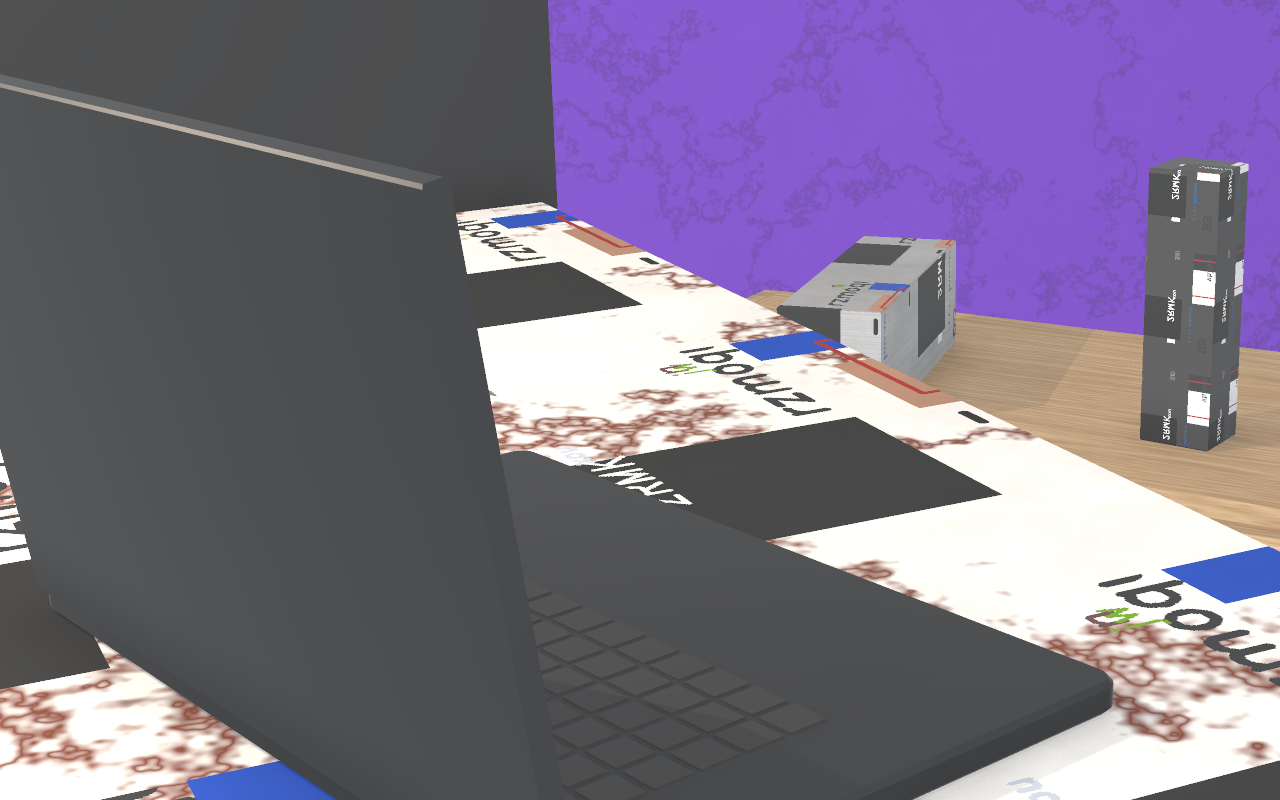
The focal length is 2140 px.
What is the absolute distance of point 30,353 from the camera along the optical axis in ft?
2.507

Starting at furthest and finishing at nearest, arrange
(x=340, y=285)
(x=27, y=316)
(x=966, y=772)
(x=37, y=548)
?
(x=37, y=548), (x=27, y=316), (x=966, y=772), (x=340, y=285)

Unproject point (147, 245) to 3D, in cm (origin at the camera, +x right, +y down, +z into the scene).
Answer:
(-14.9, -4.7, 64.9)

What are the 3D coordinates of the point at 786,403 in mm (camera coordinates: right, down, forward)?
(74, 2, 1082)

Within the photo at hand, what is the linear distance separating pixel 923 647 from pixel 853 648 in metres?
0.025

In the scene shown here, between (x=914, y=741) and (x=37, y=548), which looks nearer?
(x=914, y=741)

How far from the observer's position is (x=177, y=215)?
0.624 m

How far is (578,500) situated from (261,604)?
0.849 ft

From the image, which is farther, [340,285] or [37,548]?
[37,548]

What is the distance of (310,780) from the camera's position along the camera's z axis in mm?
696

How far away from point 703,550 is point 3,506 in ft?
1.101

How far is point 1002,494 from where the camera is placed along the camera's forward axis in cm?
94.2

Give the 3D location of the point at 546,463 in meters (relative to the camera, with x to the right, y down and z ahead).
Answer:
(-0.042, 0.029, 0.967)

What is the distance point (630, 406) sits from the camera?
108.6 cm

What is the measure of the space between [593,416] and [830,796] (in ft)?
1.450

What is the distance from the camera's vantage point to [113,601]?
2.584 ft

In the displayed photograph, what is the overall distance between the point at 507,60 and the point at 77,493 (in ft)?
2.704

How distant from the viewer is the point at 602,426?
1056mm

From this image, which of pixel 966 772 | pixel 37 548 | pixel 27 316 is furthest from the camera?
pixel 37 548

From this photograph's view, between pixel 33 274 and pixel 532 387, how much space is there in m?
0.421

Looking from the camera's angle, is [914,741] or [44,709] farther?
[44,709]

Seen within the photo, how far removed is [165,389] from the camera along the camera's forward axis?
0.677 metres

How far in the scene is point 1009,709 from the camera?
2.318 feet
